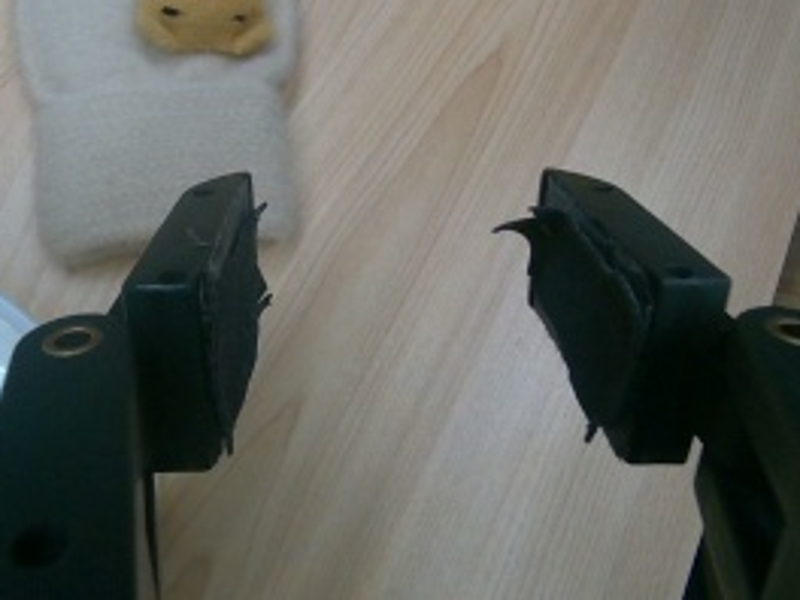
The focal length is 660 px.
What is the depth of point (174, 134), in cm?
19.8
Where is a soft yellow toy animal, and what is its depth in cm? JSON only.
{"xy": [201, 1], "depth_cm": 20.4}
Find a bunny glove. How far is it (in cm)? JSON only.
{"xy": [159, 119], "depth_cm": 19.9}
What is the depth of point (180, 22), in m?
0.206
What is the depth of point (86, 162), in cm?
19.7
